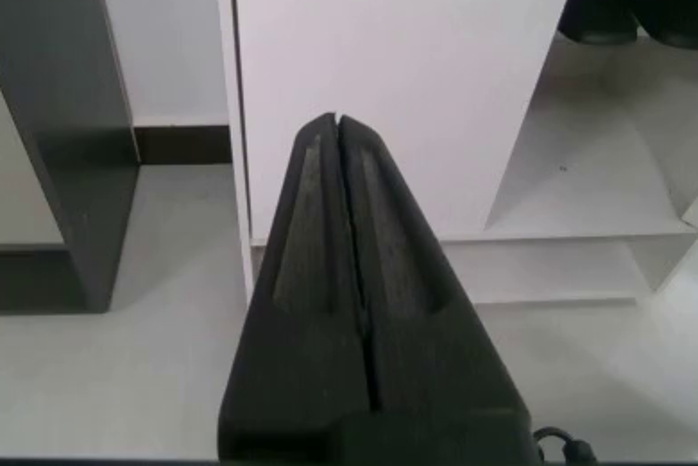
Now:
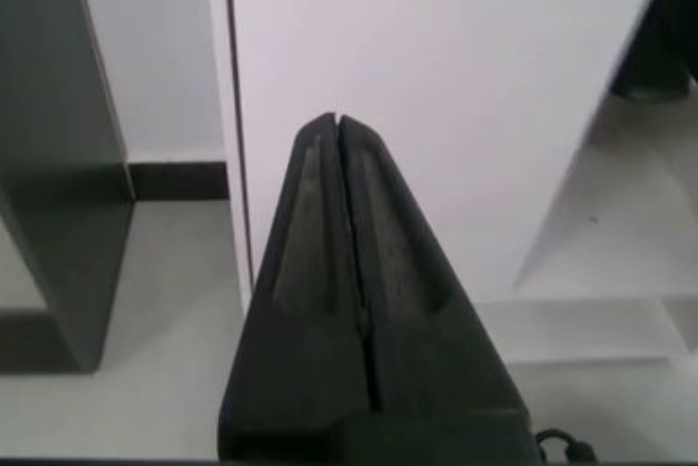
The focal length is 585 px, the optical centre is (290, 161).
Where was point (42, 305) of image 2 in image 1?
[59, 243]
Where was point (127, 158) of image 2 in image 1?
[133, 122]
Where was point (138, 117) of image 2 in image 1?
[144, 83]
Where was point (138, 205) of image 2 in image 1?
[143, 168]
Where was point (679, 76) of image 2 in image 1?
[629, 24]
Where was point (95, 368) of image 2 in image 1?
[106, 309]
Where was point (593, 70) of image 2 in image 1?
[545, 10]
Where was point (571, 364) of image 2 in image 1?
[546, 305]
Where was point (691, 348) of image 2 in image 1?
[654, 287]
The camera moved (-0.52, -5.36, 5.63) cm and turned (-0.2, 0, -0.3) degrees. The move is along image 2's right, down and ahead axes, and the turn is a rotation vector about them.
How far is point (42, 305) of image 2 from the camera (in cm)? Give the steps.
In image 1: (59, 243)
Lens distortion: small
Without the rotation = (59, 243) rotated by (0.2, 0, 0.3) degrees = (59, 240)
Shift in y = 240 - 305 = -65 px
Pixels from centre = 240 - 161 = 79 px
Depth = (focal length × move down - pixels from centre × move ahead) / shift = (585 × (-5.36) - 79 × 5.63) / (-65) = (-3135.6 - 444.77) / (-65) = -3580.37 / (-65) = 55.1 cm
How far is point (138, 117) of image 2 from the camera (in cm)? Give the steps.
In image 1: (144, 83)
Lens distortion: small
Without the rotation = (144, 83) rotated by (0.2, 0, 0.3) degrees = (144, 80)
Shift in y = 80 - 117 = -37 px
Pixels from centre = 80 - 161 = -81 px
Depth = (focal length × move down - pixels from centre × move ahead) / shift = (585 × (-5.36) - (-81) × 5.63) / (-37) = (-3135.6 - (-456.03)) / (-37) = -2679.57 / (-37) = 72.4 cm
